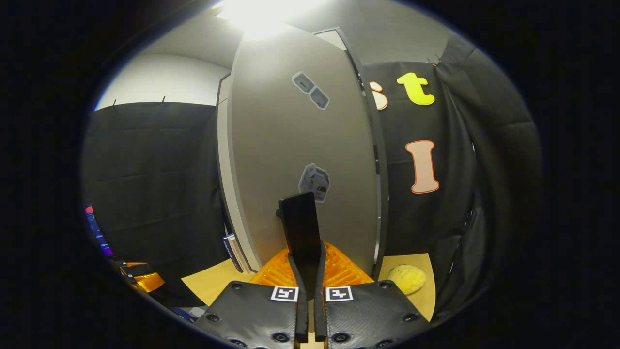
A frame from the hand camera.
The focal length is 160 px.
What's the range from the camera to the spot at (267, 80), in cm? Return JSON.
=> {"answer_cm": 12.6}
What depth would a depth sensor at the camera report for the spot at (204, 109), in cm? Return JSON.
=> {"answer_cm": 63.9}
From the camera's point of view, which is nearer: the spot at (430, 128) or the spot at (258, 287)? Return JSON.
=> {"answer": "spot at (258, 287)"}
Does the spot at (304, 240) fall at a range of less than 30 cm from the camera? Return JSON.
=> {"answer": true}
